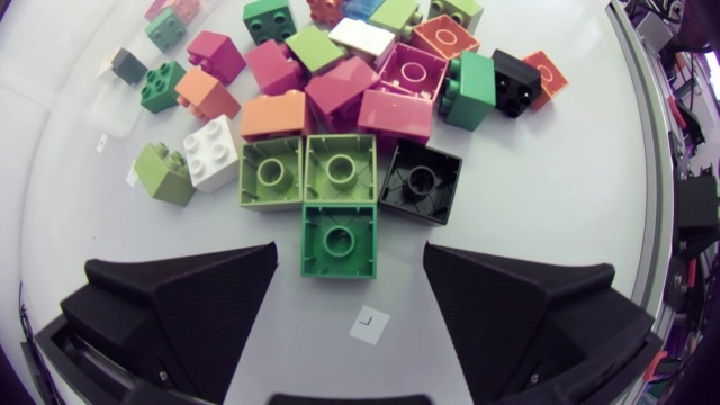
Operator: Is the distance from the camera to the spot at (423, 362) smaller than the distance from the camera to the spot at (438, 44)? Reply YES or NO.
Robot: YES.
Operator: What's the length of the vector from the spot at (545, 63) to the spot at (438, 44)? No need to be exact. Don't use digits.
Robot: Three inches.
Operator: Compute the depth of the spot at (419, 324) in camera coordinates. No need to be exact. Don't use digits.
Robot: Four inches.
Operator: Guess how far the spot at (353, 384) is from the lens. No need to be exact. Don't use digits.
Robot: Four inches.
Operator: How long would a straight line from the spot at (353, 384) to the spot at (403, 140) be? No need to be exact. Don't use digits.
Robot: Five inches.
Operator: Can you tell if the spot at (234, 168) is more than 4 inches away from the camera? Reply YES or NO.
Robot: YES.
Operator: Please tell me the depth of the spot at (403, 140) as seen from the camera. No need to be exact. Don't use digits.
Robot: Four inches.
